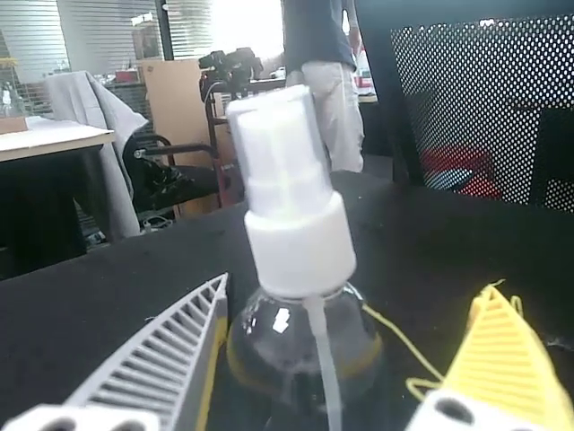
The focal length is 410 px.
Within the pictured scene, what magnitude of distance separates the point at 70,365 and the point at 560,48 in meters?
0.391

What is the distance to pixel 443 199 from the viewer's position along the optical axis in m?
0.447

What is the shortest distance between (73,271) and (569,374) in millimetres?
348

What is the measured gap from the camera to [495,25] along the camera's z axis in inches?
12.79

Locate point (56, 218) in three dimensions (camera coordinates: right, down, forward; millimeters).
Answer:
(-772, 28, 1443)

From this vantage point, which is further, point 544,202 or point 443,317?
point 544,202

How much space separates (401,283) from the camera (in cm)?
29.2

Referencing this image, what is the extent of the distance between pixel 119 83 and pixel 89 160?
151.5cm

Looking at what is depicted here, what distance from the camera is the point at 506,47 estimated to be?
330 millimetres

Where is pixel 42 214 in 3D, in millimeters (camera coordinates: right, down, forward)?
(-809, 12, 1418)

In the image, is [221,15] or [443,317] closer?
[443,317]

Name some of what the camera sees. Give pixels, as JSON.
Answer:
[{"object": "upright capped bottle", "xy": [301, 347]}]

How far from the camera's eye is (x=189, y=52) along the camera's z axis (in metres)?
2.940

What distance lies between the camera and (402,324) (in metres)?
0.247

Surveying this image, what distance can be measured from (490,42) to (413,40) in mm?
73

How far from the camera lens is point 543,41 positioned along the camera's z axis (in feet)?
0.996

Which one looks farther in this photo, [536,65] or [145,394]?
[536,65]

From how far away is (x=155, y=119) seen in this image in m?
2.728
